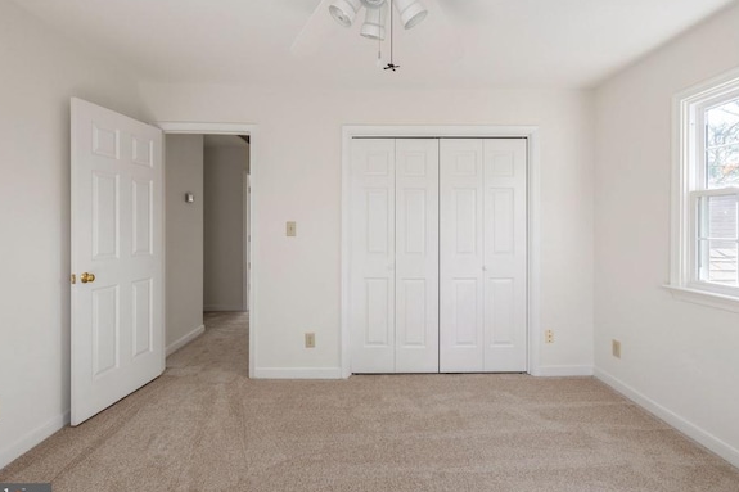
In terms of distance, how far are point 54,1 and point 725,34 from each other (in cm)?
343

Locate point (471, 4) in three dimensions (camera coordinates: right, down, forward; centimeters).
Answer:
(51, -121, 195)

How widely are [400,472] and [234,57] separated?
8.73 feet

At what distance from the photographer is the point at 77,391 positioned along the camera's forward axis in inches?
94.0

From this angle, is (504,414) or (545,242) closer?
(504,414)

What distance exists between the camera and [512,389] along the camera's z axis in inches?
115

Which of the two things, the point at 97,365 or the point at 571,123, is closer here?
the point at 97,365

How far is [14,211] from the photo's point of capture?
6.69 feet

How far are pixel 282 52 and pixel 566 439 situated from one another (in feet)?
9.45

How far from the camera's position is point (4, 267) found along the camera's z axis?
1.99 metres

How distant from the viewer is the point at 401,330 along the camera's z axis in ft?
10.8

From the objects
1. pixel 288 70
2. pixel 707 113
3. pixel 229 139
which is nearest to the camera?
pixel 707 113

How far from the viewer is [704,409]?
2177 mm

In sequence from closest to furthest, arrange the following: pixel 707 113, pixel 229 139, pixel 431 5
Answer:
pixel 431 5, pixel 707 113, pixel 229 139

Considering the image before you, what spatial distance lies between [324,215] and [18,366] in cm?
202

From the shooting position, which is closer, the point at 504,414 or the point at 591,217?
the point at 504,414

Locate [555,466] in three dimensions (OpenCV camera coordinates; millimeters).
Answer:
(928, 1098, 1977)

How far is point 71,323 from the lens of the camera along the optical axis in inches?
93.8

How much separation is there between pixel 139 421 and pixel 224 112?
226 cm

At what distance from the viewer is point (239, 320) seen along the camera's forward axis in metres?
5.30

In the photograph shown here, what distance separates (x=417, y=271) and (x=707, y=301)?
72.1 inches

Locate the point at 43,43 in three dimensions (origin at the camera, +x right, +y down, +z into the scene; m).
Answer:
(-1.81, -1.13, 2.20)

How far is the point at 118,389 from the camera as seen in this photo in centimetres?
271
